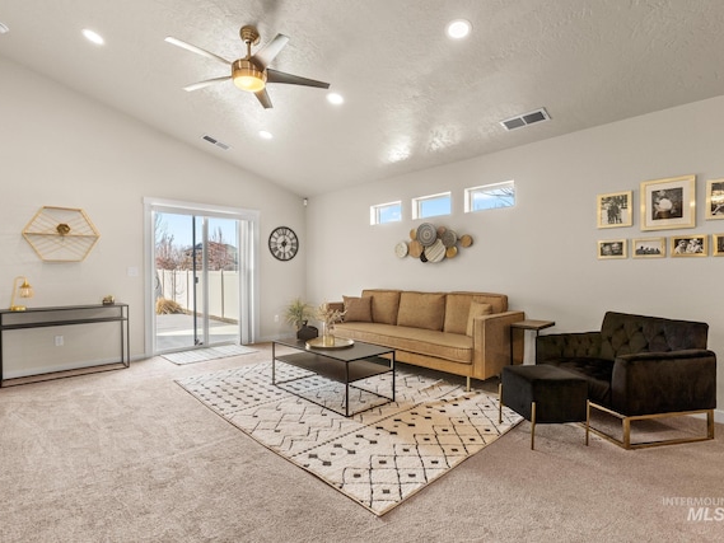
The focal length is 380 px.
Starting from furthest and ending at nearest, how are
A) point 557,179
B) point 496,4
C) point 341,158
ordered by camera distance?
point 341,158 → point 557,179 → point 496,4

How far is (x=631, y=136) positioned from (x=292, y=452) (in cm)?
414

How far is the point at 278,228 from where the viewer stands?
6.89 m

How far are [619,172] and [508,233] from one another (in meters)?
1.23

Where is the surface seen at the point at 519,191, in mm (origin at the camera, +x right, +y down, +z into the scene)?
(1852, -947, 4513)

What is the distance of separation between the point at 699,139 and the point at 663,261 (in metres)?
1.08

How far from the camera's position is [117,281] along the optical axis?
16.7ft

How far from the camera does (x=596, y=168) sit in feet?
12.9

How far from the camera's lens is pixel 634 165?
12.2 ft

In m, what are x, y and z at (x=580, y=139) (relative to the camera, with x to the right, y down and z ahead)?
(2.27, -1.38, 4.02)

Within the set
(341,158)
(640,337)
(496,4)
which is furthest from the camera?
(341,158)

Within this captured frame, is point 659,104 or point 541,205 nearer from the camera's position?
point 659,104

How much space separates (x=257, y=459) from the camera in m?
2.51

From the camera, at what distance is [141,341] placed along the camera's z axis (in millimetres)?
5327

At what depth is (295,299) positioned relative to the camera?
7157mm

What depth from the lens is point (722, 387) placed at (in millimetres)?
3295

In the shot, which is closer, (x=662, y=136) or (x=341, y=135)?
(x=662, y=136)

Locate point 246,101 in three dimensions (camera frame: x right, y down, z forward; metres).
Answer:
(-1.35, -1.98, 4.31)

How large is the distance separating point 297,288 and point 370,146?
328cm

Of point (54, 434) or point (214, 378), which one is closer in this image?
point (54, 434)

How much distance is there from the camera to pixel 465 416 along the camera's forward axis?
10.8 ft

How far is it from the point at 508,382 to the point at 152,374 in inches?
161

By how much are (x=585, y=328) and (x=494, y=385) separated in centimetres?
111
